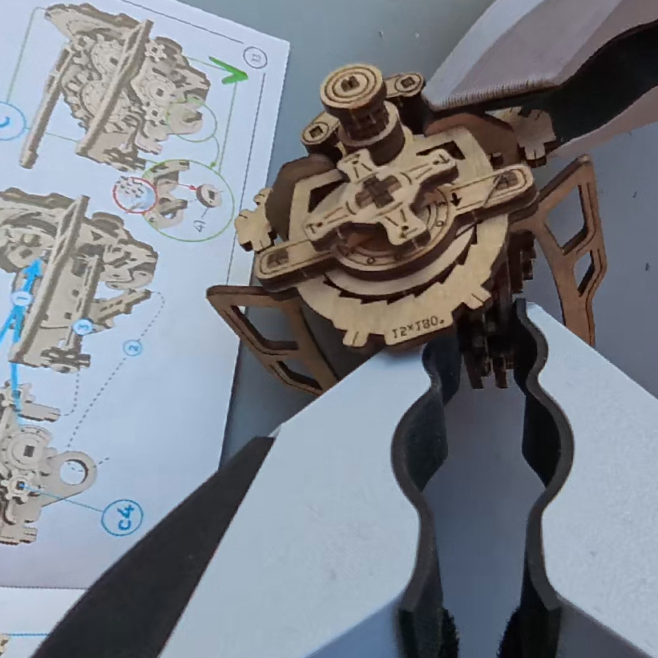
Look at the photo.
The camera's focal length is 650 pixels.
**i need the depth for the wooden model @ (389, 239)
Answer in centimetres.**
11.4 cm

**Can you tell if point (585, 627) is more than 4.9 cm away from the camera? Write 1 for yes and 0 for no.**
1

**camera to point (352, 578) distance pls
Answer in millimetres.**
74 mm

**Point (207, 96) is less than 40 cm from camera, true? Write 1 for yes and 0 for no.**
1

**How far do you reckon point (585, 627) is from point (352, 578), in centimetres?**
2.7 cm

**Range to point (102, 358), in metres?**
0.169 m

